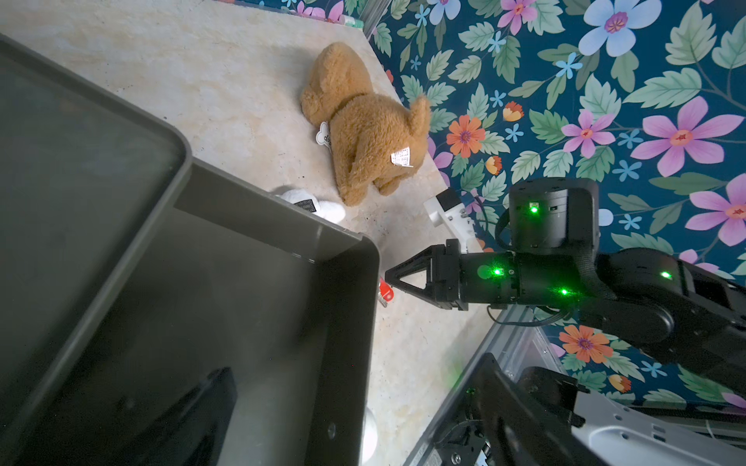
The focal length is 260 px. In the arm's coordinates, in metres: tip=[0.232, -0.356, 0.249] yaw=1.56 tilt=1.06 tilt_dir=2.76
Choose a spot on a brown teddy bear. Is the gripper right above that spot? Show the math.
Brown teddy bear: at (374, 128)
Where the gripper would land: (240, 380)
Gap right in the picture ≈ 0.091 m
Gap up in the picture ≈ 0.279 m
Picture right, in the arm's axes = (cos(yaw), sin(yaw)) = (cos(1.56), sin(1.56)) = (0.011, 1.000)
Picture up, in the arm's axes = (-sin(yaw), cos(yaw)) = (-1.000, 0.011)
Move = gap right × picture right + gap up × picture up = 0.091 × (0.011, 1.000) + 0.279 × (-1.000, 0.011) = (-0.278, 0.094) m
Goal = tip + move = (0.232, -0.356) + (-0.278, 0.094) = (-0.046, -0.262) m
Distance to move = √((-0.278)² + 0.094²) = 0.293 m
Lined up (within 0.02 m)? 0.293 ≥ 0.02, so no
